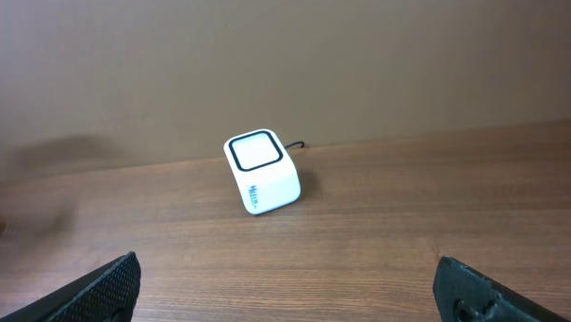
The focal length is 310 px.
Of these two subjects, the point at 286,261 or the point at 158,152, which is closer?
the point at 286,261

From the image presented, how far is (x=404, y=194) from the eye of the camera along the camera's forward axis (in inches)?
16.83

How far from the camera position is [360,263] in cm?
33.4

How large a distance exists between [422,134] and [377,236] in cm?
30.3

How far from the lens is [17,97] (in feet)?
2.328

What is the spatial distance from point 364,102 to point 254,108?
21.5 cm

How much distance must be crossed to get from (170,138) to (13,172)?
0.504 m

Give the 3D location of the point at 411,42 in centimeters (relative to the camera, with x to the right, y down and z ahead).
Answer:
(21.4, -20.0, 51.3)

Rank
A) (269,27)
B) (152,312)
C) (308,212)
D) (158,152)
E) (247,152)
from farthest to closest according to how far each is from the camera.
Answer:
(158,152) → (269,27) → (247,152) → (308,212) → (152,312)

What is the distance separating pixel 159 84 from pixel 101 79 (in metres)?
0.135

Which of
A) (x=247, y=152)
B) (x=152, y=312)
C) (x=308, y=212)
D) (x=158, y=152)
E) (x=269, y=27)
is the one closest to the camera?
(x=152, y=312)

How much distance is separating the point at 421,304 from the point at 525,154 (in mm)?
331

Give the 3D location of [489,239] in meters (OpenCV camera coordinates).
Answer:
(0.221, 0.085, 0.327)

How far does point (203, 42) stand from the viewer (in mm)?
574

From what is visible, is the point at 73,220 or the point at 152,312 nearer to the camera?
the point at 152,312

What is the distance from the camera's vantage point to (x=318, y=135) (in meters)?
0.624

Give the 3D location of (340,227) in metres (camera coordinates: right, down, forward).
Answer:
(0.071, 0.085, 0.395)

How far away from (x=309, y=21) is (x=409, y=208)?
0.350m

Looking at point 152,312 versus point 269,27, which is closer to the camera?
point 152,312

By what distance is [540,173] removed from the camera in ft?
1.348

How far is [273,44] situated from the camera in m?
0.554

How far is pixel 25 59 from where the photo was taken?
65.8 centimetres

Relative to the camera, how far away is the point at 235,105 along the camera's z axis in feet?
2.050
